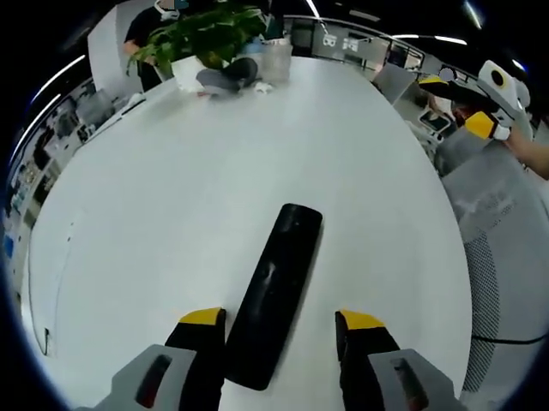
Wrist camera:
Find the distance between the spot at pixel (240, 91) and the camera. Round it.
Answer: Looks like 0.37 m.
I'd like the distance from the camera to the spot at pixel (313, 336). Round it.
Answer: Approximately 0.11 m.
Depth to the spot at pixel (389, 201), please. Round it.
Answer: Around 0.19 m.
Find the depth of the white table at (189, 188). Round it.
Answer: Around 0.19 m.
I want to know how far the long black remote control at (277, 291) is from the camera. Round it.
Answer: Around 0.12 m.
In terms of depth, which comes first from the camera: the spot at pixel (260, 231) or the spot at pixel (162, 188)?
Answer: The spot at pixel (260, 231), it seems.
